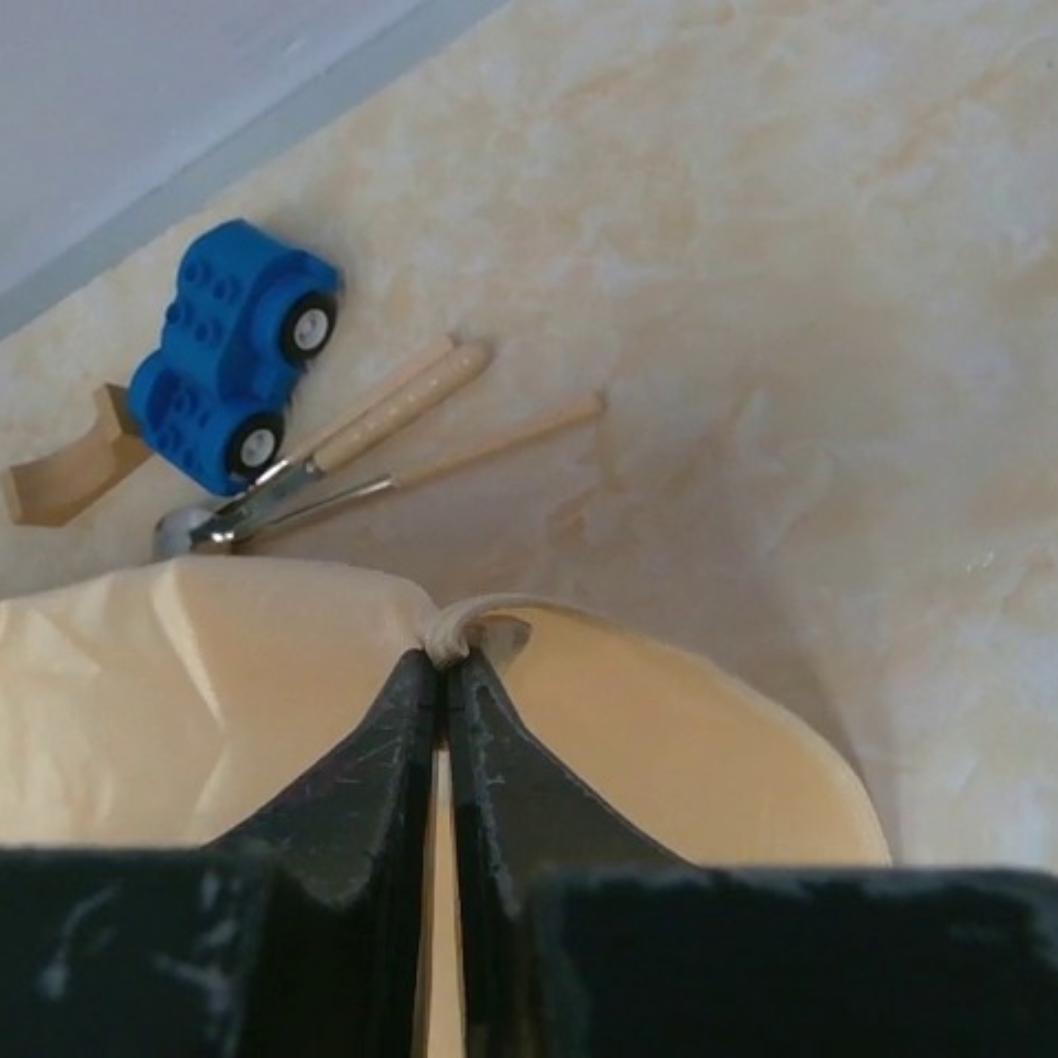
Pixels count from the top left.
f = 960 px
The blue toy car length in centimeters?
Roughly 9cm.
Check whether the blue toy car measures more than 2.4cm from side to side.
Yes.
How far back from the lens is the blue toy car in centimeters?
Roughly 34cm.
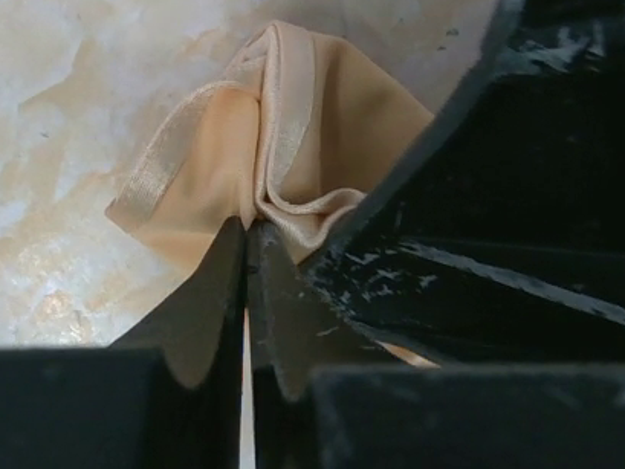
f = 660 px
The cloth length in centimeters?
Roughly 7cm.
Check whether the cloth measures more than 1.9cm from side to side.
Yes.
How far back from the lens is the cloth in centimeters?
Roughly 14cm.
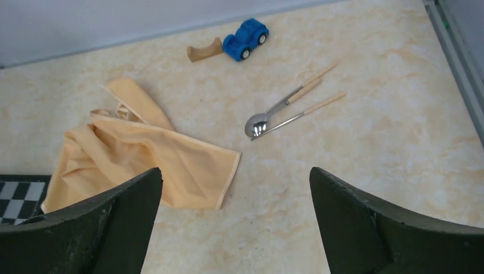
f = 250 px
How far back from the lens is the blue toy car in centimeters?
Roughly 51cm.
